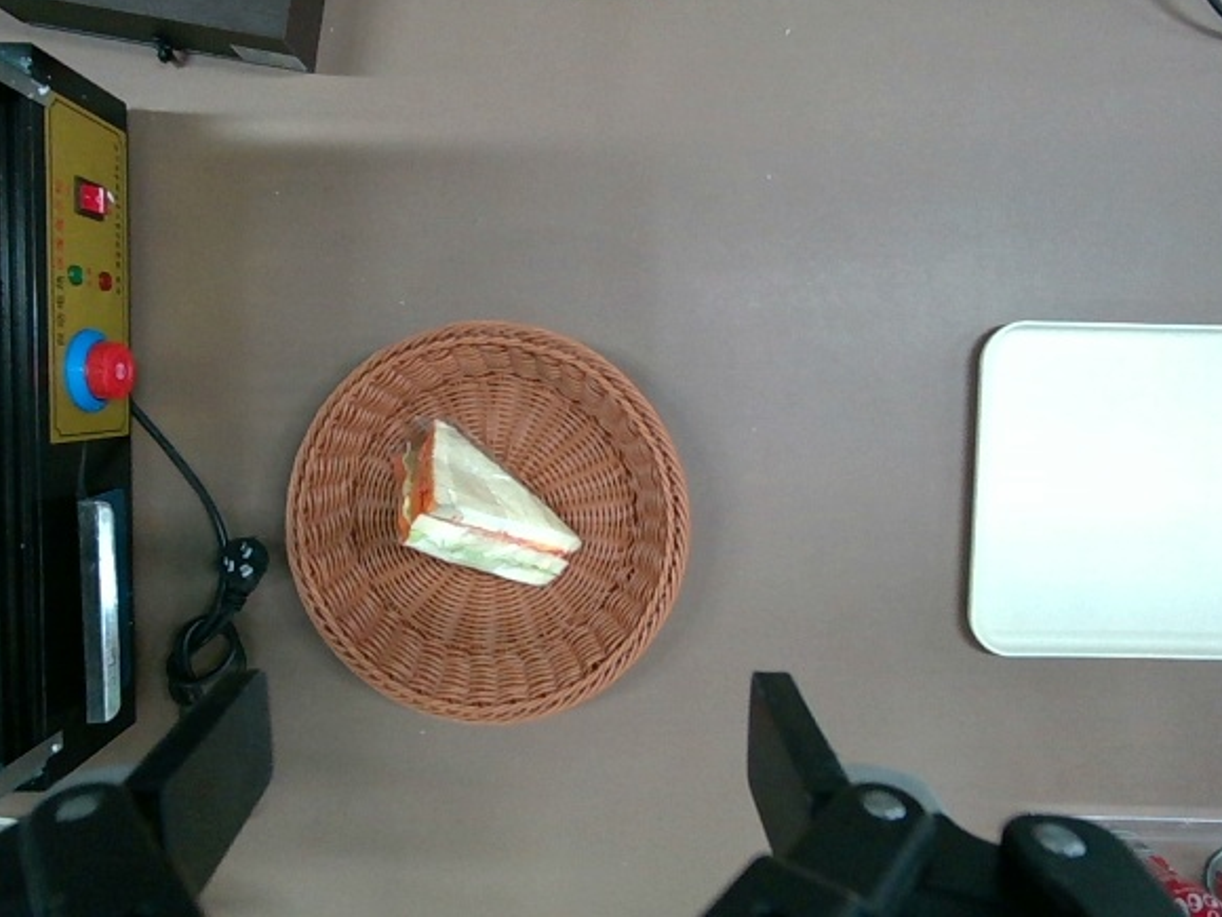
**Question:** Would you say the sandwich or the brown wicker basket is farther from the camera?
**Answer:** the brown wicker basket

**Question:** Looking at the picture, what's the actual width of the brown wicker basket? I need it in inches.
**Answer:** 11.5 in

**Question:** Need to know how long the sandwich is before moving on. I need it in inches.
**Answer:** 5.5 in

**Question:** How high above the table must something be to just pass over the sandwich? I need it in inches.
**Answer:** 5.3 in

